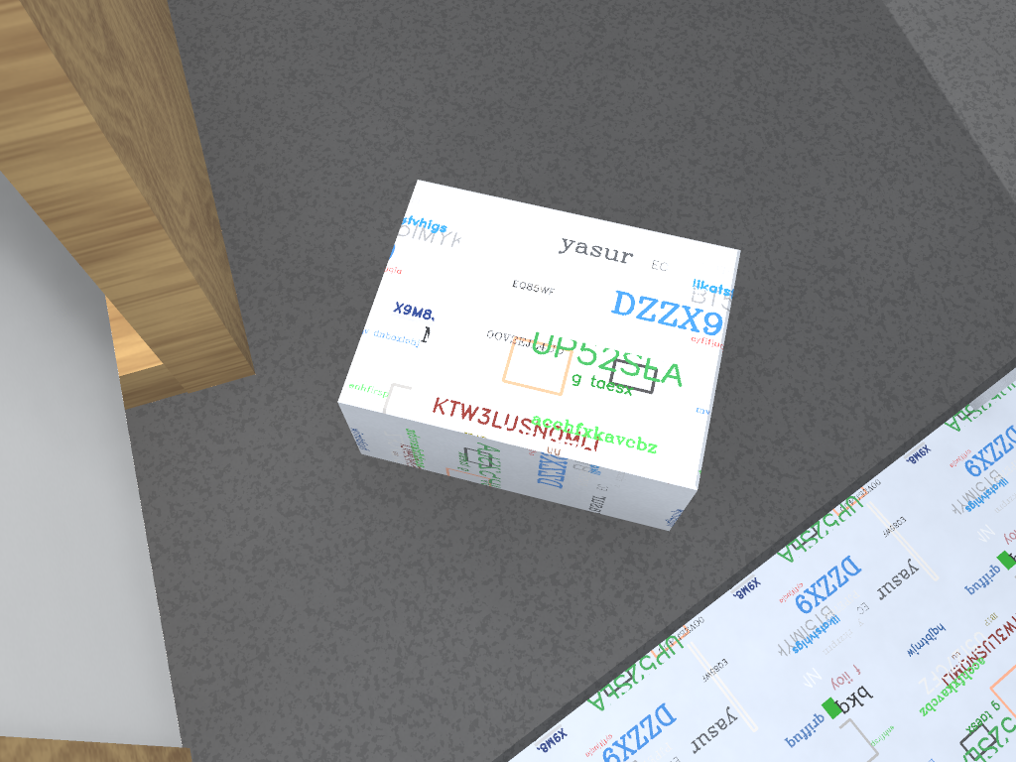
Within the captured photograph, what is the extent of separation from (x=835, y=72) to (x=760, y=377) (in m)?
0.104

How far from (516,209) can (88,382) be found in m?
0.099

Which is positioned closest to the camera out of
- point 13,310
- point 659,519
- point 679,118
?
point 13,310

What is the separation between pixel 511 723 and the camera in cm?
19.4

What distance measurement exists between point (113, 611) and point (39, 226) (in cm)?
8.0

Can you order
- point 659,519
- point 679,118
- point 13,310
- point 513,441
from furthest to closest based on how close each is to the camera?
point 679,118
point 659,519
point 513,441
point 13,310

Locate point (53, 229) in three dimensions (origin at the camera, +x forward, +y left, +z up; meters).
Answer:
(0.156, 0.079, 0.026)

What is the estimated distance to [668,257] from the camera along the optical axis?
0.654ft

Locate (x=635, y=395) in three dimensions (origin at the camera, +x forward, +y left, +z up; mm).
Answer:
(186, -26, -3)

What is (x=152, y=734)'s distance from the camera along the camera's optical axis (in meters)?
0.162

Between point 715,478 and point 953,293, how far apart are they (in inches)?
3.33

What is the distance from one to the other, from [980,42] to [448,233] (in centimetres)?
18.4

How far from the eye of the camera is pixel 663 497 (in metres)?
0.189

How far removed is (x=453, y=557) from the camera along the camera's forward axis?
20.8 centimetres

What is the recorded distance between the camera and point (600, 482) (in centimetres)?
19.0

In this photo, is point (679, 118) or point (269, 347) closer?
point (269, 347)

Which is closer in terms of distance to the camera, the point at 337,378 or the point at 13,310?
the point at 13,310

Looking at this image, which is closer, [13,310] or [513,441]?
[13,310]

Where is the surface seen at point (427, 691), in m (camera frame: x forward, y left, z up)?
(0.196, 0.018, -0.068)

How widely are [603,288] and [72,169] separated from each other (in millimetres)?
106

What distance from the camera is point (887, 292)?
9.30 inches

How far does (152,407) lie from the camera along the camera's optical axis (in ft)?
0.730

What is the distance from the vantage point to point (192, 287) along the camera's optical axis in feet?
0.605
